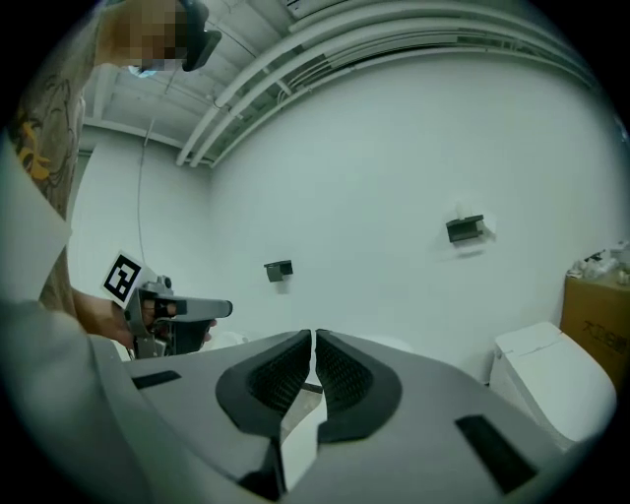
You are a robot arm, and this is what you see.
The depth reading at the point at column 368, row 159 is 78.4 centimeters.
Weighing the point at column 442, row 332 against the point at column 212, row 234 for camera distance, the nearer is the point at column 442, row 332.
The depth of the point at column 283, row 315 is 108.5 centimeters.
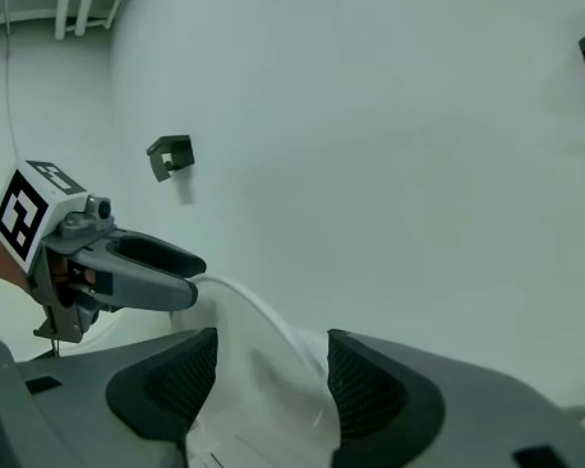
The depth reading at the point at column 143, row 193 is 94.7 centimeters.
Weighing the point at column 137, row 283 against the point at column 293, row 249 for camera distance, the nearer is the point at column 137, row 283.
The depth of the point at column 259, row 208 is 49.0 centimeters.
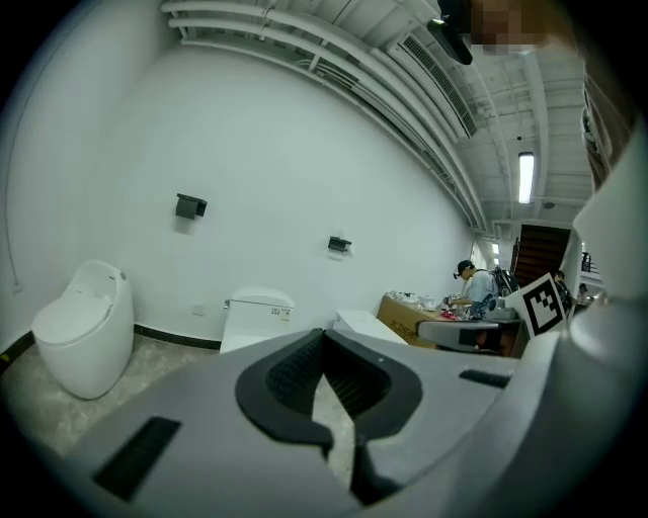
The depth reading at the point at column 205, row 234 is 87.1 centimeters.
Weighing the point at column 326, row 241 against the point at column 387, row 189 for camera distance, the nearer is the point at column 326, row 241.
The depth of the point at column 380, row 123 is 131.6 centimeters.
